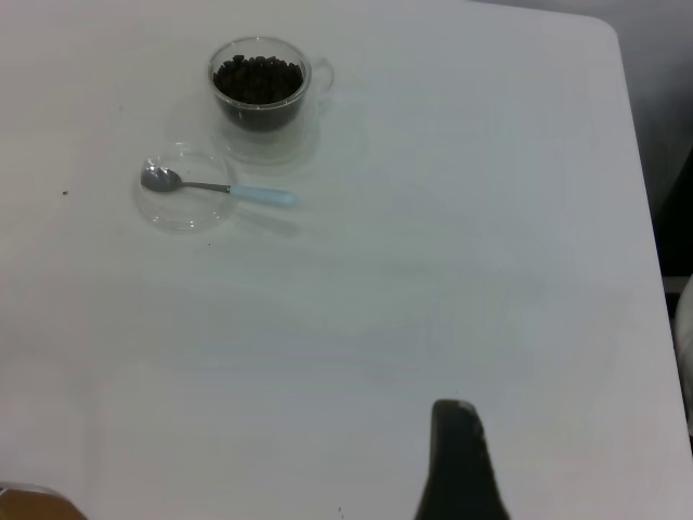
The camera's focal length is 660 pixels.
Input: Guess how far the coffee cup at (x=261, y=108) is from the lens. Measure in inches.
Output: 20.9 in
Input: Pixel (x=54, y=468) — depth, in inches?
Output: 17.3 in
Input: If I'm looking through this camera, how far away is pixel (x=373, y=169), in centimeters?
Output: 59.4 cm
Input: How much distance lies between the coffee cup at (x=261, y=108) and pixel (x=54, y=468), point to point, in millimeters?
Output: 303 mm
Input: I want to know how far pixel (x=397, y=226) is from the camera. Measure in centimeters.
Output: 56.2 cm
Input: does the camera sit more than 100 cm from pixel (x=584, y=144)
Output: no
